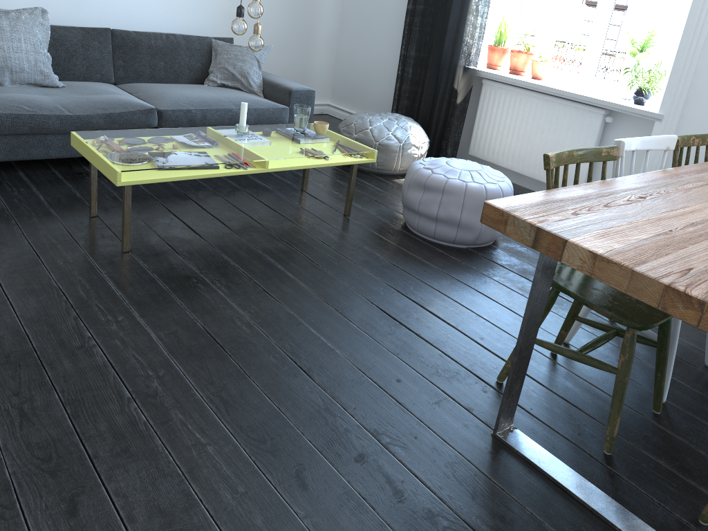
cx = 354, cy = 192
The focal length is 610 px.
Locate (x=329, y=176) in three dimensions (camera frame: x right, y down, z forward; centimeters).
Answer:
(-16, -11, 409)

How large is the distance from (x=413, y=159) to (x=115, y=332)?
8.63 ft

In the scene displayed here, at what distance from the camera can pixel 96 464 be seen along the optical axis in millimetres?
1528

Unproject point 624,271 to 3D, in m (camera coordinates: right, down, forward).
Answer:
(0.61, 0.18, 1.38)

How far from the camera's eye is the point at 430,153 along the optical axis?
485 cm

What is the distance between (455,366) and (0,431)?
1409 mm

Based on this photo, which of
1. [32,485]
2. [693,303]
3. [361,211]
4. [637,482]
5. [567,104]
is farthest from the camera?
[567,104]

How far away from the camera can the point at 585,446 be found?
1.86 metres

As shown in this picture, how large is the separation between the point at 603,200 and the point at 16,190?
109 inches

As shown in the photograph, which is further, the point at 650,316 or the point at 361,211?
the point at 361,211

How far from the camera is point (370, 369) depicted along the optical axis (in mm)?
2078

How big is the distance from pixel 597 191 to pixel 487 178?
132 centimetres

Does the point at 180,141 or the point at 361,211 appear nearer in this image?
the point at 361,211

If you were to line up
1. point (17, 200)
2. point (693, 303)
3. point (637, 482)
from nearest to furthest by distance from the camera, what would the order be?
point (693, 303)
point (637, 482)
point (17, 200)

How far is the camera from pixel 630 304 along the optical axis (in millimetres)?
1820

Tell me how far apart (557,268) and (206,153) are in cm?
973

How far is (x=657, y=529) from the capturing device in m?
1.59

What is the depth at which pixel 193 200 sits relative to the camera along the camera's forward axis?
3321 mm

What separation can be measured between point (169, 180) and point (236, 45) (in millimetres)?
2248

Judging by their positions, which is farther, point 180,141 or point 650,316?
point 180,141

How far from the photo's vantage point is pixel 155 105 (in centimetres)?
375

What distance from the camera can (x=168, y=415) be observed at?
173 cm

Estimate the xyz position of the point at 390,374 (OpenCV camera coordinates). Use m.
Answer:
(0.12, 0.62, 2.07)
